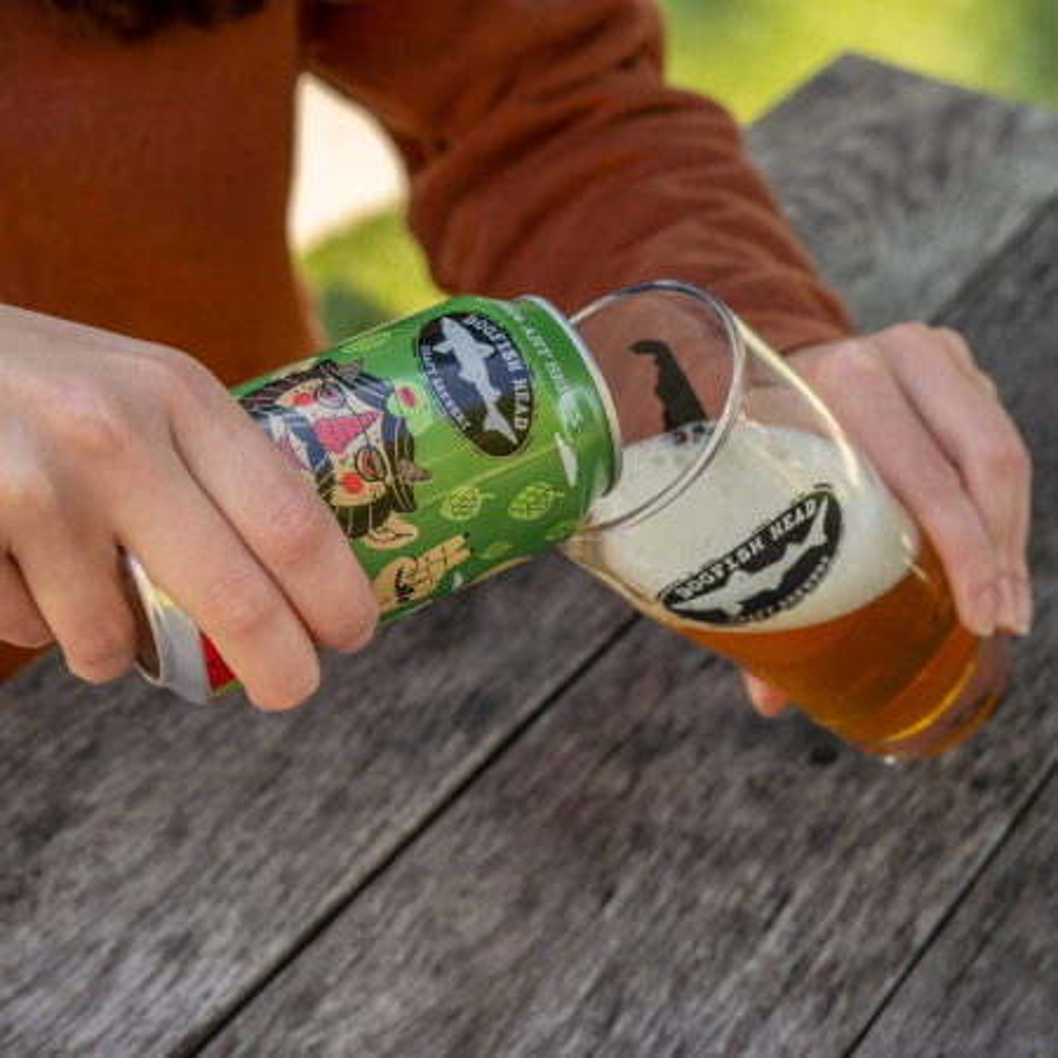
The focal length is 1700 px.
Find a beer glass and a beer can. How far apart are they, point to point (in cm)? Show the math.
Beer glass: at (772, 532), depth ~ 39.3 cm
Beer can: at (422, 461), depth ~ 36.7 cm
Gap across the image ~ 8.1 cm
Depth gap = 39.3 - 36.7 = 2.6 cm
Straight-line distance = sqrt(gap across the image**2 + depth gap**2) = sqrt(8.1**2 + 2.6**2) = 8.5 cm
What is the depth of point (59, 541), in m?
0.334
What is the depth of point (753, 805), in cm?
44.4
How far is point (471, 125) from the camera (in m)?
0.585
